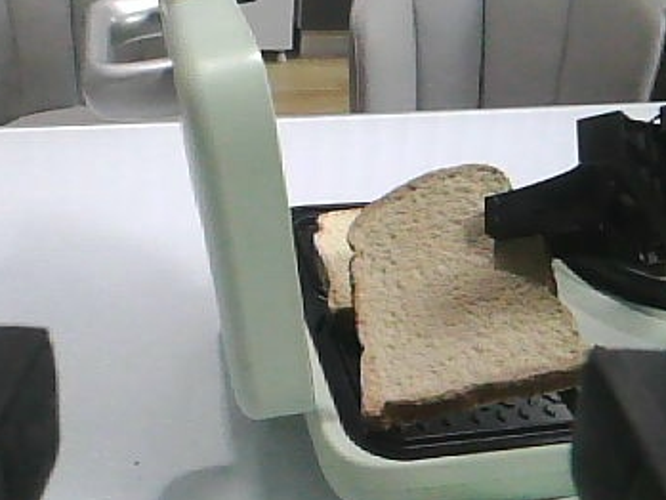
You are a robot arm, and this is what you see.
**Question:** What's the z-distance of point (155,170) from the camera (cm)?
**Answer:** 80.9 cm from the camera.

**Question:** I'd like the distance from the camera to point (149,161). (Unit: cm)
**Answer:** It's about 82.7 cm away.

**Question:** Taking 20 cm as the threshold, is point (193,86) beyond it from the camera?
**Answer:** yep

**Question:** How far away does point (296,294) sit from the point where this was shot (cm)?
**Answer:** About 36.2 cm from the camera.

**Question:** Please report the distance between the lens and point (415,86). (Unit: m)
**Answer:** I'd estimate 1.405 m.

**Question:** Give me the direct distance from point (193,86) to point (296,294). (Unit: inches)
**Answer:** It comes to 3.5 in.

